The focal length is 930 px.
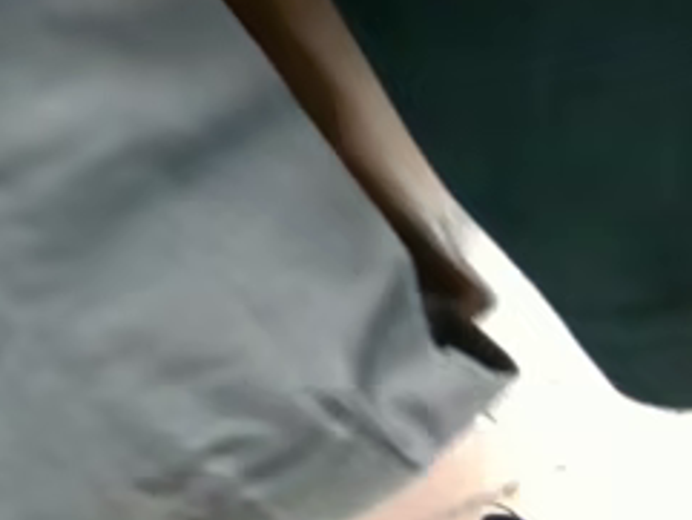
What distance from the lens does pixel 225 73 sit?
13.4 cm

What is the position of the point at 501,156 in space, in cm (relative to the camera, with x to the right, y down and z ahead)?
(2.0, -1.4, 13.4)

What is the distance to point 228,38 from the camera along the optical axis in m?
0.131

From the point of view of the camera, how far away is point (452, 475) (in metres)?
0.167

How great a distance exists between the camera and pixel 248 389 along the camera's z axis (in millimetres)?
159

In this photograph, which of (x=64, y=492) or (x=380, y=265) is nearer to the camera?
(x=380, y=265)

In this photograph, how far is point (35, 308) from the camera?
152mm

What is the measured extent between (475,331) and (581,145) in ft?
0.118

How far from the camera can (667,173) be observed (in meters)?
0.132

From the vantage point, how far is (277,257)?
5.81 inches

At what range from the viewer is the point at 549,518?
0.561 ft

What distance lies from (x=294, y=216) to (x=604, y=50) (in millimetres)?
48

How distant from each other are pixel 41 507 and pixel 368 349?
0.072 m

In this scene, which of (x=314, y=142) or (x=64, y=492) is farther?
(x=64, y=492)

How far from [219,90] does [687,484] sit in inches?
3.95

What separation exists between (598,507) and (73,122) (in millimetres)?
109

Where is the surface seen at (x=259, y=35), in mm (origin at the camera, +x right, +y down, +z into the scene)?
(-12, -31, 131)

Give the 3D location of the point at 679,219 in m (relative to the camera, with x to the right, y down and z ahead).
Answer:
(0.043, -0.005, 0.135)

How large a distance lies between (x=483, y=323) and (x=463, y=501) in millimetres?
36

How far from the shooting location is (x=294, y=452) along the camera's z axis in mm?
166

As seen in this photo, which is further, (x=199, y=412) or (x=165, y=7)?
(x=199, y=412)
